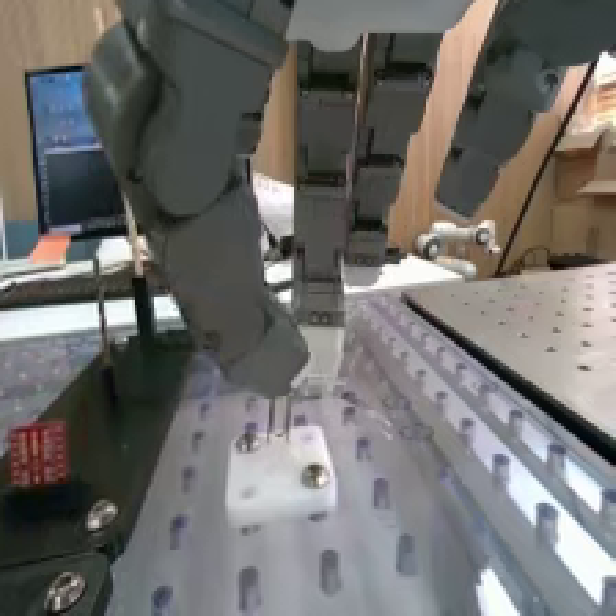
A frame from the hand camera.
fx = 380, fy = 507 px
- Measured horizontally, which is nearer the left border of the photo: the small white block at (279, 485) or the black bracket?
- The black bracket
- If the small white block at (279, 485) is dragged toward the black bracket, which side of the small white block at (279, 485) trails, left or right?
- Right
